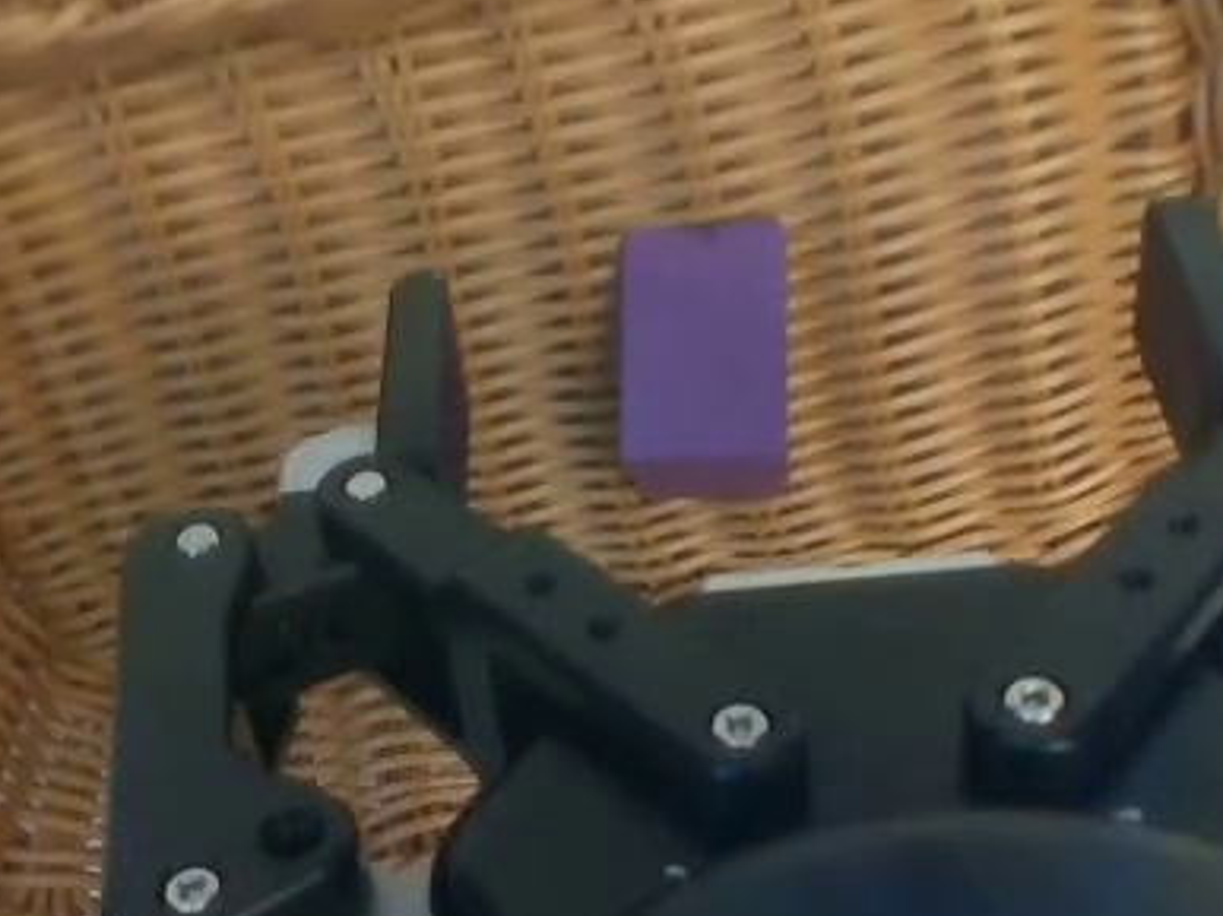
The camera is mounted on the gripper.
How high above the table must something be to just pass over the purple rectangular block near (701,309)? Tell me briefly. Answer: Its top is 3.8 centimeters up.
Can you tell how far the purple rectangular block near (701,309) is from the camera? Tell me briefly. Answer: Looks like 34.5 centimeters.
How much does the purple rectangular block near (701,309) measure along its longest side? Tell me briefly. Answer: Roughly 5.1 centimeters at its longest.
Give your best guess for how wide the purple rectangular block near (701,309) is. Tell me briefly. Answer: Just about 2.9 centimeters.
